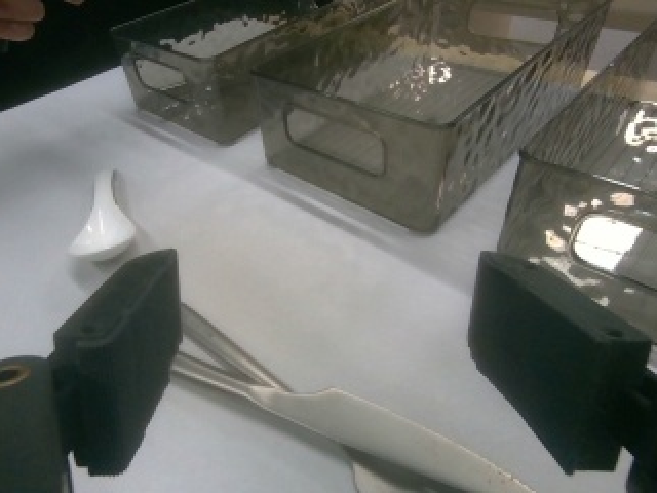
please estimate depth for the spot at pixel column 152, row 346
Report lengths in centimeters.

roughly 8 centimeters

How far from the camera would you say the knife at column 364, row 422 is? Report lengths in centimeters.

roughly 19 centimeters

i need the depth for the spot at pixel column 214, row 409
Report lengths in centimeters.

roughly 20 centimeters

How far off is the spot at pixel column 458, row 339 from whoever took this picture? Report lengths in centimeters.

roughly 23 centimeters

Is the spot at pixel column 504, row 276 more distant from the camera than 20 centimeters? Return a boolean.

false

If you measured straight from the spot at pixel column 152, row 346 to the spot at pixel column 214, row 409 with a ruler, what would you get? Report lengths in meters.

roughly 0.14 meters

